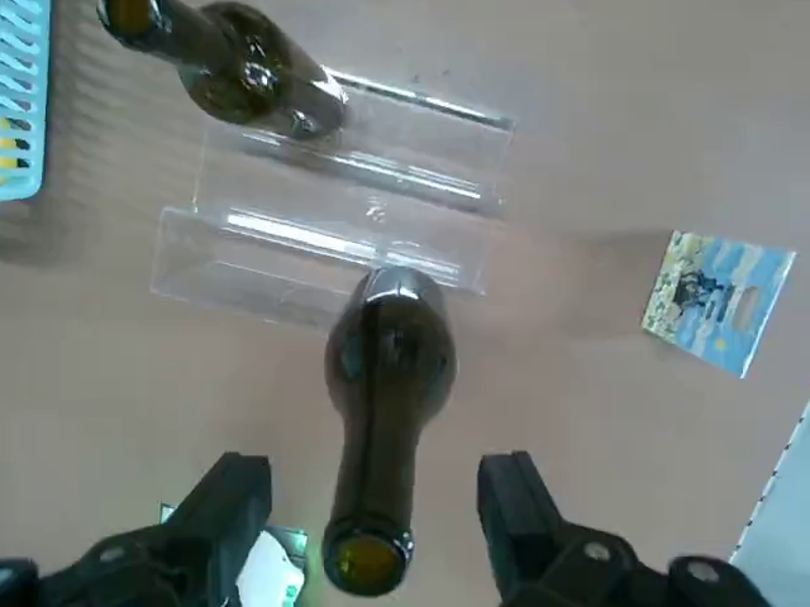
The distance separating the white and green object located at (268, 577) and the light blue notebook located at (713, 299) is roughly 63.9 centimetres.
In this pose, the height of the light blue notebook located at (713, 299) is 15.1 centimetres.
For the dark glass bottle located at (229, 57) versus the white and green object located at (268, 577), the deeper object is the white and green object.
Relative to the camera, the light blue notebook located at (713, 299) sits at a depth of 48.7 centimetres.
